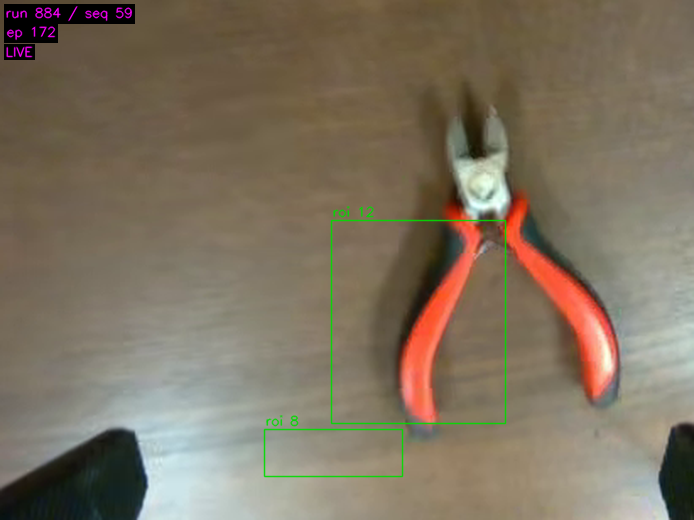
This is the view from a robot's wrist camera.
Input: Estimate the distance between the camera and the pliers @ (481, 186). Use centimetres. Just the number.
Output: 15.6
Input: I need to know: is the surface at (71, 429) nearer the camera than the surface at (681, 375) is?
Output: No.
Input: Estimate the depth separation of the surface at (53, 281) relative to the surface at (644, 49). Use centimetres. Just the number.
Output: 4.4
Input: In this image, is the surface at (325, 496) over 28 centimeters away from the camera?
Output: No.
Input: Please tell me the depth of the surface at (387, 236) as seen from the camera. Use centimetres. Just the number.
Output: 17.3
